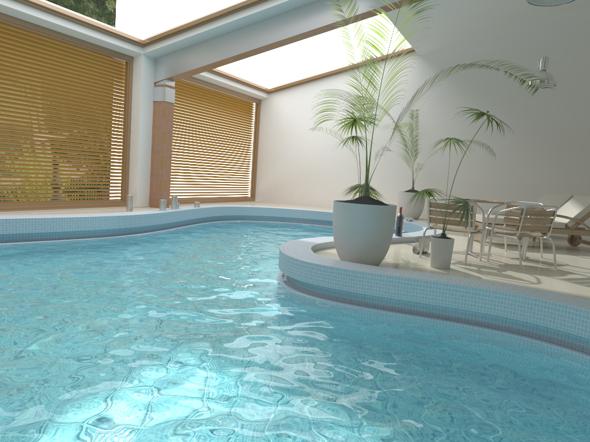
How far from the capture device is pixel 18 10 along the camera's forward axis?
25.2ft

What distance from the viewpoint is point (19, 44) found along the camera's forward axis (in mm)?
8288

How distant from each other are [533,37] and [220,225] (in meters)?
8.50

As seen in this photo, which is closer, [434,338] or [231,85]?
[434,338]

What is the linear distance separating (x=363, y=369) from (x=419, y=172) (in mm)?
10766

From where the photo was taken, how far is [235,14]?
9193mm

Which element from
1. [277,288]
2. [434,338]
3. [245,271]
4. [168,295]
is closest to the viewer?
[434,338]

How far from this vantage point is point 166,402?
2.51 metres

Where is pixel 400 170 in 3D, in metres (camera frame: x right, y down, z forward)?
(2.79, -1.34, 13.46)

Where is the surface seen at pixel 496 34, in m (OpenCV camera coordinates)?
(4.87, -4.51, 12.31)

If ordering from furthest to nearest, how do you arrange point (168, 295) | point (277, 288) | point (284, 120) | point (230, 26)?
1. point (284, 120)
2. point (230, 26)
3. point (277, 288)
4. point (168, 295)

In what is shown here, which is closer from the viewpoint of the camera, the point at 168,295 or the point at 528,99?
the point at 168,295

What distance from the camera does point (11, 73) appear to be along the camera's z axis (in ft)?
26.9

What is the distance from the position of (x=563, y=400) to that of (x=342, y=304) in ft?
6.89

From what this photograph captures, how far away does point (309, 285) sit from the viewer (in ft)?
16.4

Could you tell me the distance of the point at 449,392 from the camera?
2847 millimetres

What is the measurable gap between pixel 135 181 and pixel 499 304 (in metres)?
8.08

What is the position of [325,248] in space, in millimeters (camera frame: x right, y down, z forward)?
(375, 340, 6339)

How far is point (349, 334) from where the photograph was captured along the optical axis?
3.79m

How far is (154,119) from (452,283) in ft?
26.3

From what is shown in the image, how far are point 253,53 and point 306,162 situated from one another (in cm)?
520

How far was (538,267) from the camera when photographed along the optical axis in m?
5.95

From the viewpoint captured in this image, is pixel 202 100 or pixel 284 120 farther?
pixel 284 120
